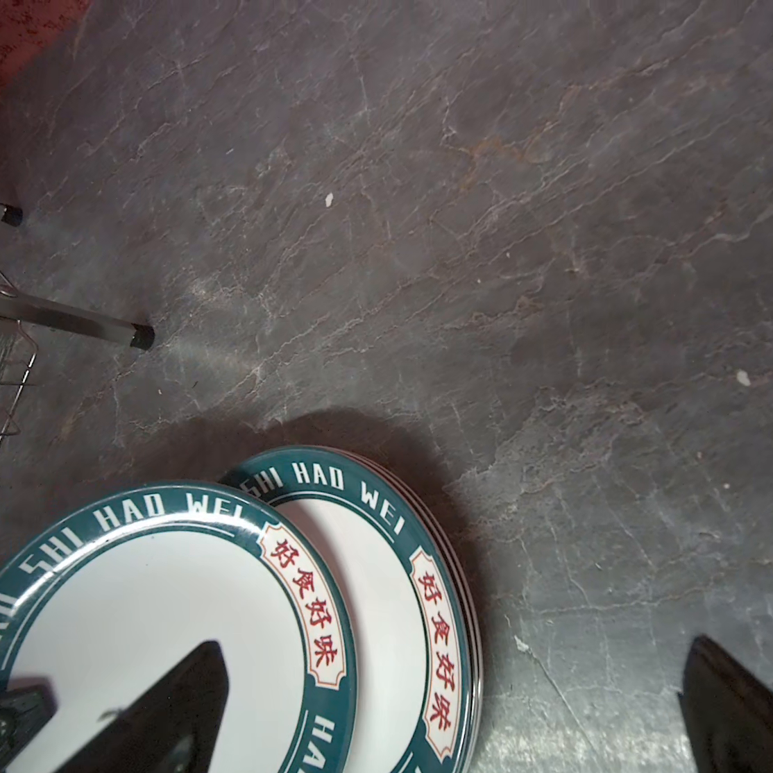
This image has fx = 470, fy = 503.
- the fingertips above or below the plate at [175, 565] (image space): below
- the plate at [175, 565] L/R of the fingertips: left
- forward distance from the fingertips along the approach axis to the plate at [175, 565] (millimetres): 116
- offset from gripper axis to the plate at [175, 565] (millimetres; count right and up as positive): -134, -86
